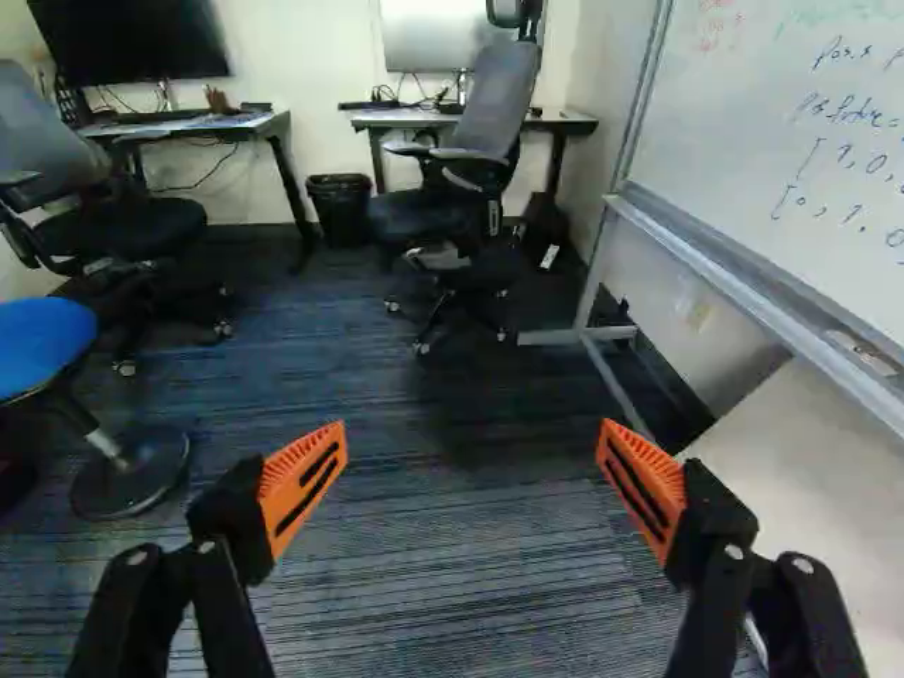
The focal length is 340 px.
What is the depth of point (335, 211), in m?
2.087
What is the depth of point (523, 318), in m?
1.702
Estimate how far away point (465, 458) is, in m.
1.106
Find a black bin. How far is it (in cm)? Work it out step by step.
Location: (341, 209)
Opposite edges: (338, 174), (338, 247)
Size in pixels = 247 - 174 = 73 px
Real size ≈ 44.0 cm
Depth = focal length * real size / size in pixels = 340 * 44.0 / 73 = 204.9 cm
